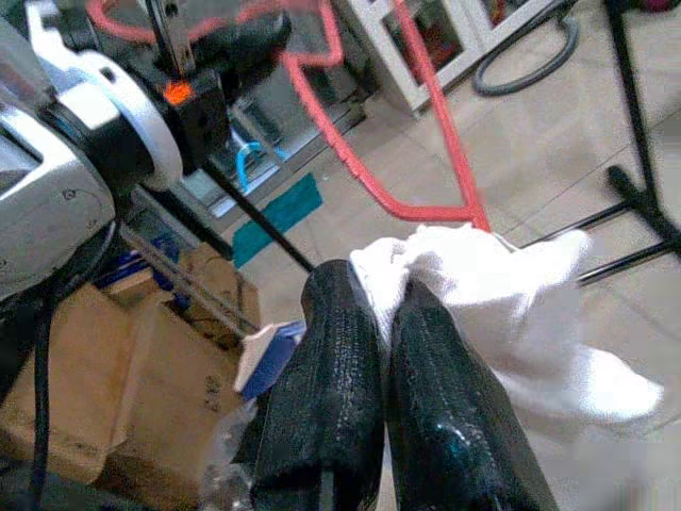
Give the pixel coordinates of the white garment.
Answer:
(500,298)

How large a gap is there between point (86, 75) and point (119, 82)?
1.5 cm

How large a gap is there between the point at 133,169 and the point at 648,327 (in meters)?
0.883

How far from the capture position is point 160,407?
0.974 m

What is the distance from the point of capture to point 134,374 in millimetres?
1006

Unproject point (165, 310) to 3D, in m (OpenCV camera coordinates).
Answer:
(-0.493, 0.166, 1.210)

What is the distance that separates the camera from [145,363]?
1.019m

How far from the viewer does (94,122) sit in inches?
7.18

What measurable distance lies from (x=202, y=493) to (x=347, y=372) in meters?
0.998

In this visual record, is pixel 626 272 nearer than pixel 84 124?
No

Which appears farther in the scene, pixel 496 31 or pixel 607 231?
pixel 496 31

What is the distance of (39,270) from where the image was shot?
0.622 ft

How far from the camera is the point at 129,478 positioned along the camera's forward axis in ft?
2.959

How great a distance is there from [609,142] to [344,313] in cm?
115.8

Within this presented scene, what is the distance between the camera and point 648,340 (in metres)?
0.760

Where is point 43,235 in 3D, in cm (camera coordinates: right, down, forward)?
(-12.4, -0.6, 17.9)

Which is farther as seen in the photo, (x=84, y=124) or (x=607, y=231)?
(x=607, y=231)

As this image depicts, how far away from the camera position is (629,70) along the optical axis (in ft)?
2.339
